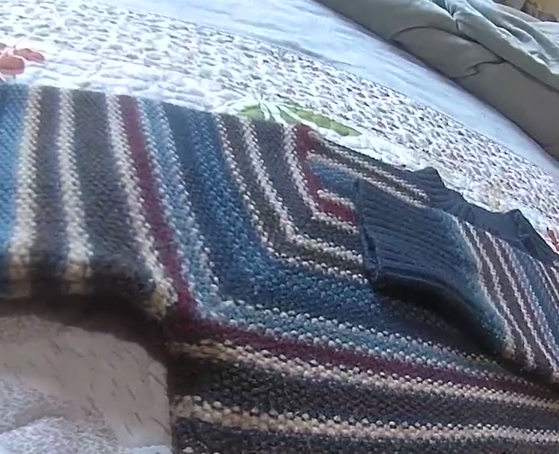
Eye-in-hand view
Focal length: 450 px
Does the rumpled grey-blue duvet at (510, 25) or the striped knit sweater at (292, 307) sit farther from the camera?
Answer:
the rumpled grey-blue duvet
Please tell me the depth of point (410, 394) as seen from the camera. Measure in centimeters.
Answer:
approximately 18.8 centimeters
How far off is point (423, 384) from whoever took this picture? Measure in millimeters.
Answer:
approximately 196 millimeters
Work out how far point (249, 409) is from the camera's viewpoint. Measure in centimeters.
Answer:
approximately 14.8 centimeters
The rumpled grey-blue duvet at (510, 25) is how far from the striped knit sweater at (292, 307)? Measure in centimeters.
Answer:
approximately 92.1 centimeters
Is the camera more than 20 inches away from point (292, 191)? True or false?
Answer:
false
